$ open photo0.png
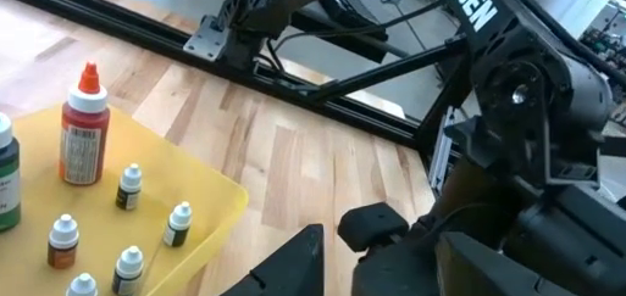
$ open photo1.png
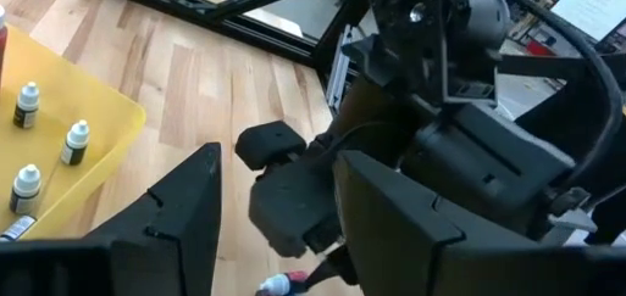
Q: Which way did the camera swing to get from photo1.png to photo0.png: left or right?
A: left
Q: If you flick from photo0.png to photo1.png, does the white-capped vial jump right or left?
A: left
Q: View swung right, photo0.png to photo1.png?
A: yes
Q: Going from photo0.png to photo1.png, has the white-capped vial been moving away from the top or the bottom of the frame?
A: the bottom
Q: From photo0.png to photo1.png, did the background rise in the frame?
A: yes
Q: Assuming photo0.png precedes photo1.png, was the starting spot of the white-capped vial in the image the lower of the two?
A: yes
